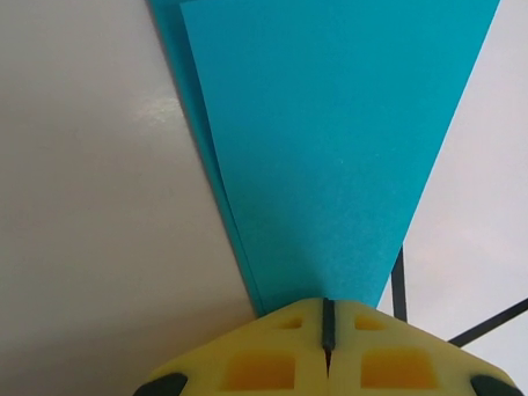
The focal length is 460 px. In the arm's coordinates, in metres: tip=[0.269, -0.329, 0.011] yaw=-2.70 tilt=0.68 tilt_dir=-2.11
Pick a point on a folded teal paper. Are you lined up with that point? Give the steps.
Folded teal paper: at (336, 108)
Spot straight below the gripper: (320, 317)
Gap right in the image ≈ 0.004 m
Gap up in the image ≈ 0.043 m
Image right, in the arm's axes = (cos(yaw), sin(yaw)) = (cos(-2.70), sin(-2.70)) = (-0.904, -0.427)
Image up, in the arm's axes = (-sin(yaw), cos(yaw)) = (0.427, -0.904)
Move = gap right · image right + gap up · image up = 0.004 · (-0.904, -0.427) + 0.043 · (0.427, -0.904) = (0.015, -0.041) m
Target = tip + move = (0.269, -0.329) + (0.015, -0.041) = (0.284, -0.370) m
Distance to move = √(0.015² + (-0.041)²) = 0.044 m
Lined up (within 0.02 m)? 0.044 ≥ 0.02, so no
